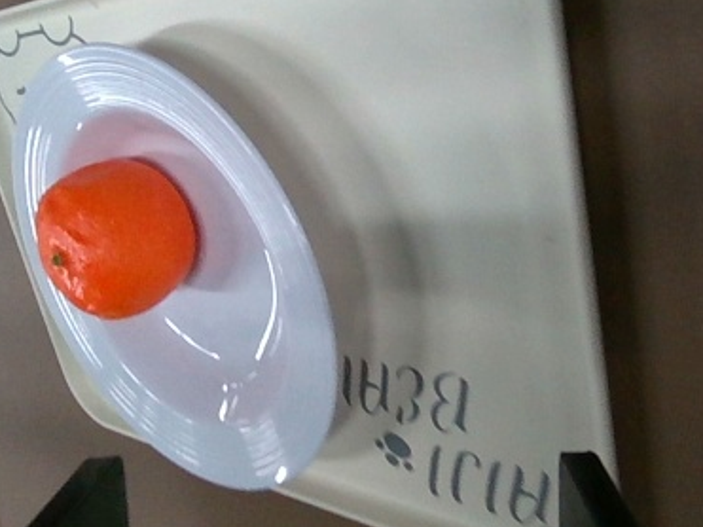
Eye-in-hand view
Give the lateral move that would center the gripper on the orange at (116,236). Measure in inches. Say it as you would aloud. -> four inches to the left
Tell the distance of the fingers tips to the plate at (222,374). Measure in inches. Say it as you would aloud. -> nine inches
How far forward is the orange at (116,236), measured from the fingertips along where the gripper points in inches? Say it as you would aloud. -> six inches
